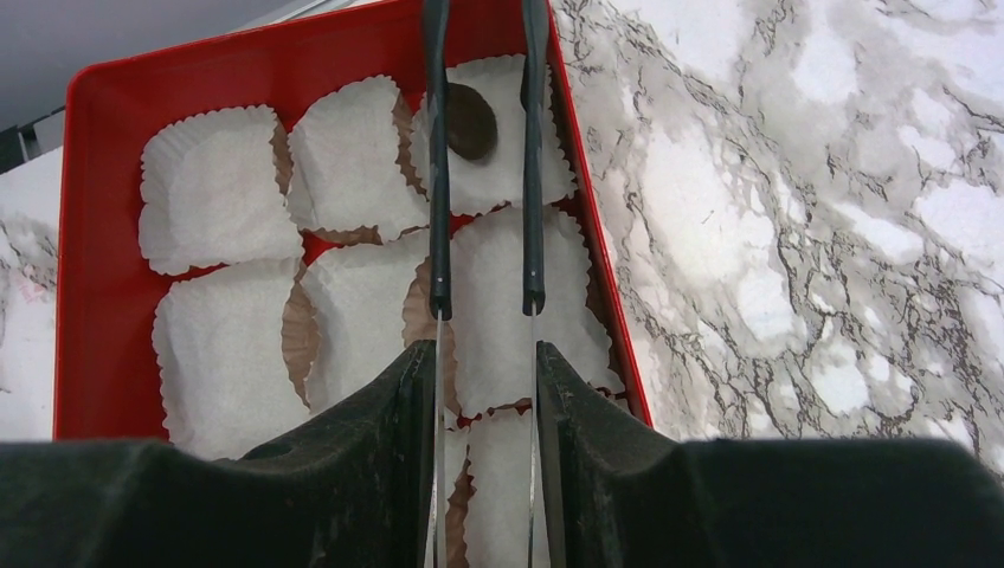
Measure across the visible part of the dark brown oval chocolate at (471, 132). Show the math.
Real size ≈ 3.2 cm
Edges: (471, 88), (471, 161)
Apparent size = 161 − 88 = 73 px
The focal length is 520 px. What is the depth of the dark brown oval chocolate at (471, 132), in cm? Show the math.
Distance = focal length × real size ÷ apparent size = 520 × 3.2 ÷ 73 = 22.8 cm
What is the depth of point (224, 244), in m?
0.234
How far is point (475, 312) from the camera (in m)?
0.220
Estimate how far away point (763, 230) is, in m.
0.233
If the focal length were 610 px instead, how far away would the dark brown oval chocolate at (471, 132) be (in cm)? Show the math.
Distance = focal length × real size ÷ apparent size = 610 × 3.2 ÷ 73 = 26.7 cm
